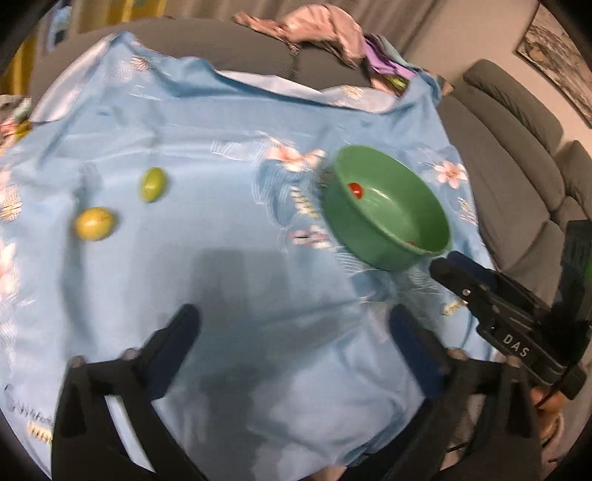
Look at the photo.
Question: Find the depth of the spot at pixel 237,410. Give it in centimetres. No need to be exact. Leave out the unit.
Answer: 14

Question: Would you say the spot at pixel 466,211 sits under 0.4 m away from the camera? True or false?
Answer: False.

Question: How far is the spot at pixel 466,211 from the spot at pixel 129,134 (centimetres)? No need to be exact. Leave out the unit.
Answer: 79

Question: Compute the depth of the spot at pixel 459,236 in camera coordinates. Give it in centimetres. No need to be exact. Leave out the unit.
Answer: 45

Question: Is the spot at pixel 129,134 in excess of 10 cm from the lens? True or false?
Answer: True.

